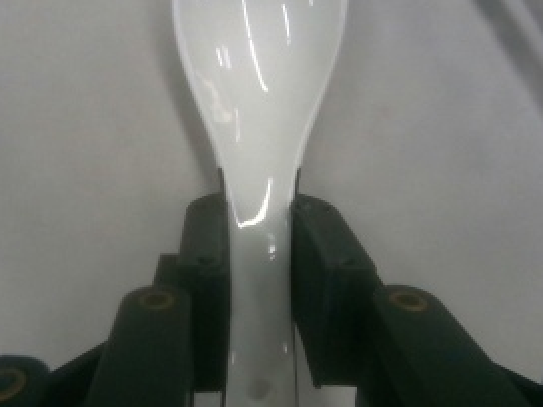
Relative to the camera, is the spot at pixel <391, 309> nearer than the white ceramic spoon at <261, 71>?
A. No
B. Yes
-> B. Yes
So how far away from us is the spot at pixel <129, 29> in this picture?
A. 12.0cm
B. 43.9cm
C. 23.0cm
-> A. 12.0cm
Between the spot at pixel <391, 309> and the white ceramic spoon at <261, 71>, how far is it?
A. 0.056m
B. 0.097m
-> A. 0.056m
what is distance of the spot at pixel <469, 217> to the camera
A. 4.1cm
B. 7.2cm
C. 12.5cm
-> C. 12.5cm
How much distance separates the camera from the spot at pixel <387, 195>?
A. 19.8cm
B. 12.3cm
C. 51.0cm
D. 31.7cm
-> B. 12.3cm
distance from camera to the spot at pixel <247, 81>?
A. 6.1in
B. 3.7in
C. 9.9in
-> B. 3.7in
